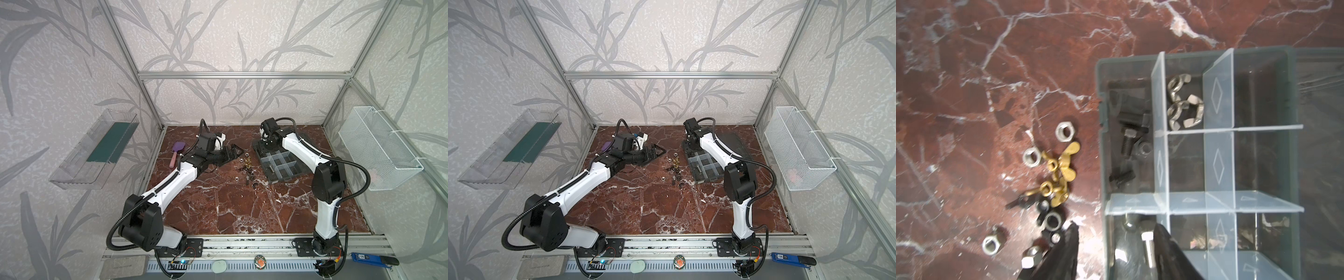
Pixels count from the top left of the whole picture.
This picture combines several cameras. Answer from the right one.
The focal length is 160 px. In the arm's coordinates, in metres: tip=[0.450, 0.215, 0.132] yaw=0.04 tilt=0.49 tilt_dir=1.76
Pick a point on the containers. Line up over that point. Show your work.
Containers: pixel (1104, 157)
Where the gripper would land: (1119, 185)
Offset right in the image ≈ -0.015 m
Offset up in the image ≈ 0.036 m
Image right, in the arm's axes = (cos(yaw), sin(yaw)) = (cos(0.04), sin(0.04)) = (0.999, 0.040)
Image up, in the arm's axes = (-sin(yaw), cos(yaw)) = (-0.040, 0.999)
Move = offset right * image right + offset up * image up = -0.015 * (0.999, 0.040) + 0.036 * (-0.040, 0.999) = (-0.016, 0.035) m
New position = tip + move = (0.450, 0.215) + (-0.016, 0.035) = (0.434, 0.250) m
Distance to move = sqrt((-0.016)^2 + 0.035^2) = 0.038 m
Lined up already (within 0.02 m)? 0.038 >= 0.02, so no
